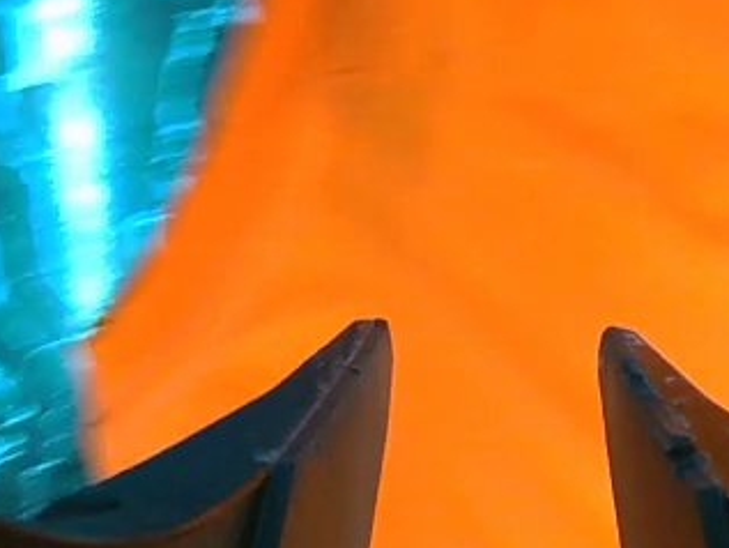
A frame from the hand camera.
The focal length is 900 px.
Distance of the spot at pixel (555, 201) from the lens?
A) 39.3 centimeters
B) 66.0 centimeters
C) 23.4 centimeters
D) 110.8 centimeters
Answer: C
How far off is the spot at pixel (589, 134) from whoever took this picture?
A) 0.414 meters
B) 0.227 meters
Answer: B
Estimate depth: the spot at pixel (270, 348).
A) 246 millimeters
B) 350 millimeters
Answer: A
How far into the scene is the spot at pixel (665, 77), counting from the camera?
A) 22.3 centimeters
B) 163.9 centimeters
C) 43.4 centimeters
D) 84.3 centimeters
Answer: A
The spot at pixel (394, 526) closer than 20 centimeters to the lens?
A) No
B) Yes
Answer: A
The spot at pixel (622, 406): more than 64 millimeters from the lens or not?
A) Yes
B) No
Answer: A
